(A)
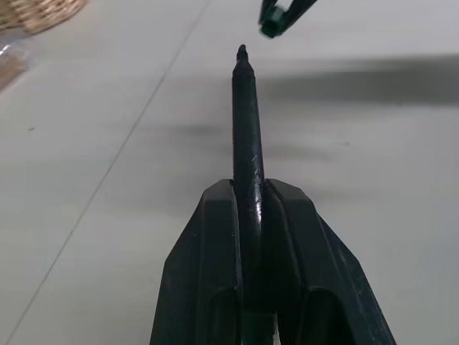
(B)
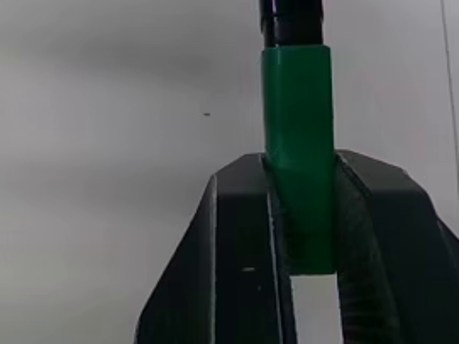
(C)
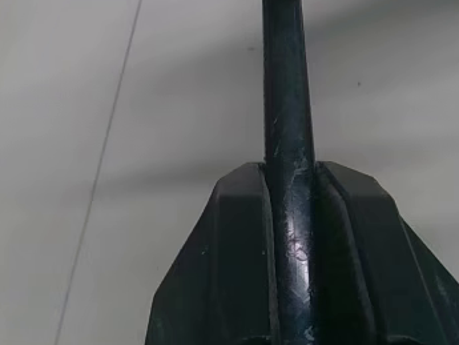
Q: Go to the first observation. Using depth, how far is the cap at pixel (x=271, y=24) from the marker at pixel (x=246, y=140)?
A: 77 mm
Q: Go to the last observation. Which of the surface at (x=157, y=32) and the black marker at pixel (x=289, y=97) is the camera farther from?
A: The surface at (x=157, y=32)
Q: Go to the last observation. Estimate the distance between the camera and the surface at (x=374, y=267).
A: 66 mm
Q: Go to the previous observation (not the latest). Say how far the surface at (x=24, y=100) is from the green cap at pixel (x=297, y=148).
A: 125 mm
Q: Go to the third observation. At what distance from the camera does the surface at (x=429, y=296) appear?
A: 64 mm
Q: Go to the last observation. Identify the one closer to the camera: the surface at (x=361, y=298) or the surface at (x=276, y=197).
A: The surface at (x=361, y=298)
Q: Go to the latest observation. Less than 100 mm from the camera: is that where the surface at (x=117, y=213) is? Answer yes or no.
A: No
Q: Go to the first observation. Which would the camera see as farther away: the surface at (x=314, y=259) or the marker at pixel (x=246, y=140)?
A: The marker at pixel (x=246, y=140)
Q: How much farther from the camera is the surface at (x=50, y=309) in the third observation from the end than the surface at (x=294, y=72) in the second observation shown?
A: 111 mm
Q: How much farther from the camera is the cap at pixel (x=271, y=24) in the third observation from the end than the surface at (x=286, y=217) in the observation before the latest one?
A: 53 mm
